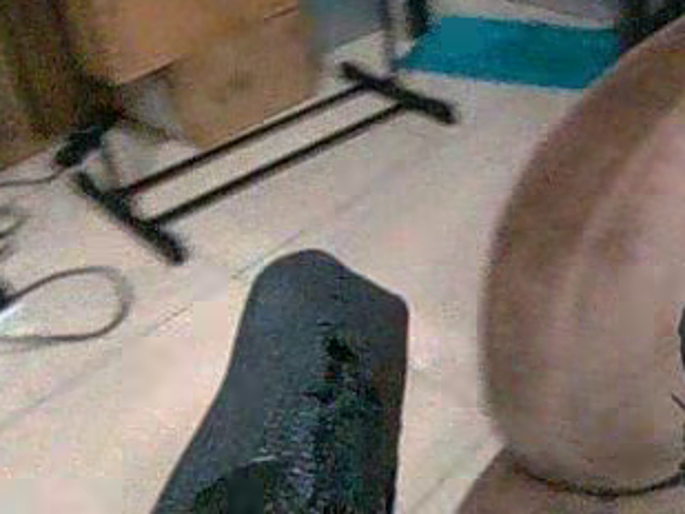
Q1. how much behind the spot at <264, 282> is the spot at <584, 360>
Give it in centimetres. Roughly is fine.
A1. 46 centimetres

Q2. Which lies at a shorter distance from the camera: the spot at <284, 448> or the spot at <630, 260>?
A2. The spot at <284, 448>

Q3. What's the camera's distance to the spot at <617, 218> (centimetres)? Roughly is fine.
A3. 54 centimetres

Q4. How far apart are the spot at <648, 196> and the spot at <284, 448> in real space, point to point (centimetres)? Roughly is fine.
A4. 51 centimetres

